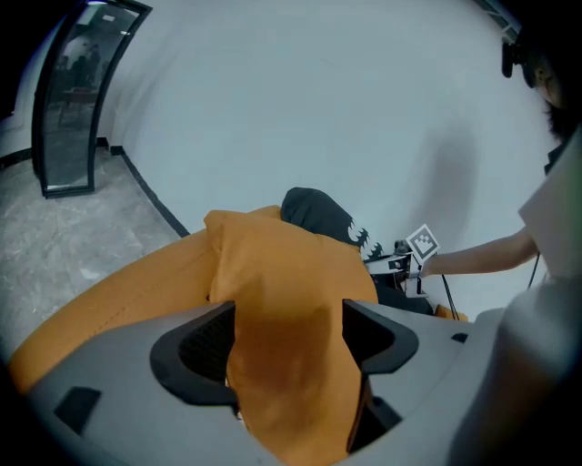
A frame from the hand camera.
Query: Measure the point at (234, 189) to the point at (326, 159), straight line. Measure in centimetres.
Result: Roughly 35.9 centimetres.
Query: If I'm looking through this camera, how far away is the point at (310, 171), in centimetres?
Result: I'd estimate 41.8 centimetres.
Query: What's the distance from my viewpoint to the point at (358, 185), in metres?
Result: I'd estimate 0.396 metres.
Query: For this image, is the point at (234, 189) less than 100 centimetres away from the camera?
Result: yes
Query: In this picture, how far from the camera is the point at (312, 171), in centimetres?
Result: Looks like 41.7 centimetres.
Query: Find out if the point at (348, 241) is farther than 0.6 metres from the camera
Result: no
